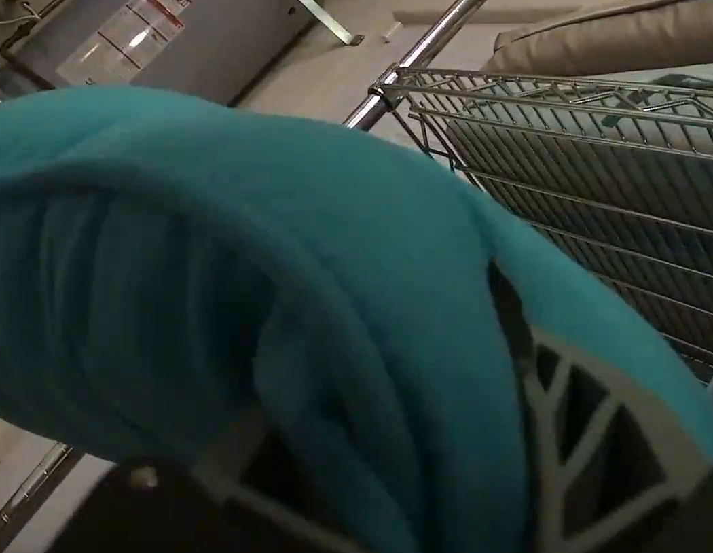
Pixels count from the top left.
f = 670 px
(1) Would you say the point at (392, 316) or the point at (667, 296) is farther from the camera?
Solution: the point at (667, 296)
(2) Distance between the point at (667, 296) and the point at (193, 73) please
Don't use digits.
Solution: one thousand nine hundred seventeen millimetres
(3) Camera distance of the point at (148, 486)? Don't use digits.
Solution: eighty-two millimetres
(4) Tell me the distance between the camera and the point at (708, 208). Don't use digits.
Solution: four hundred sixty-one millimetres
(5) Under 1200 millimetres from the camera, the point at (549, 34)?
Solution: yep
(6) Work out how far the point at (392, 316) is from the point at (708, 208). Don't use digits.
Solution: four hundred fifty-two millimetres
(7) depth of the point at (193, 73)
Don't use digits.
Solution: two thousand one hundred ninety-three millimetres
